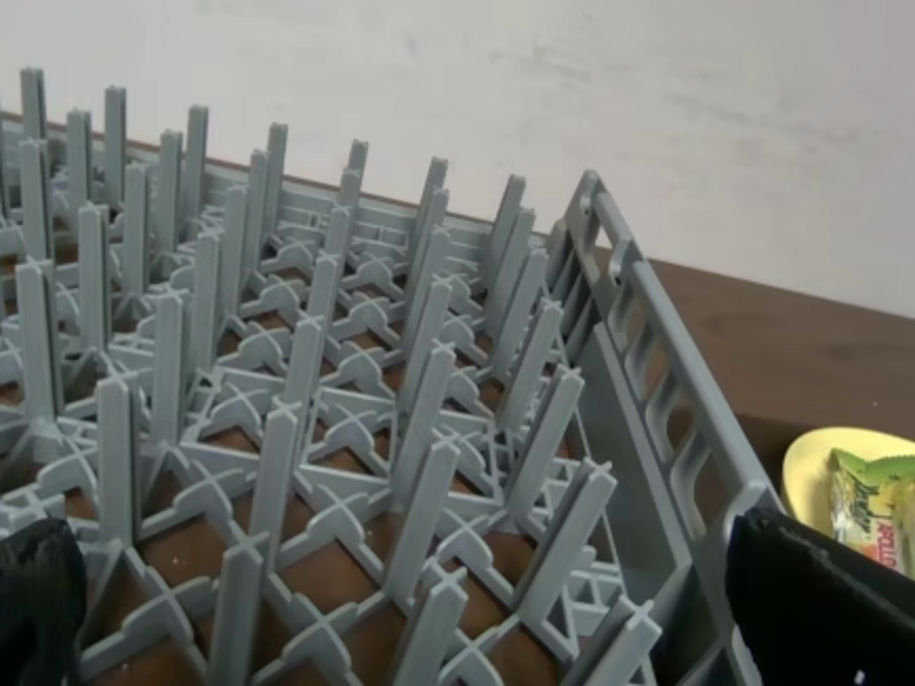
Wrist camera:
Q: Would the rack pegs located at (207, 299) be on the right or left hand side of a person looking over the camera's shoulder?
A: left
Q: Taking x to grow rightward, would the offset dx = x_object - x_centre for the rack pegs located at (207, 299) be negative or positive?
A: negative
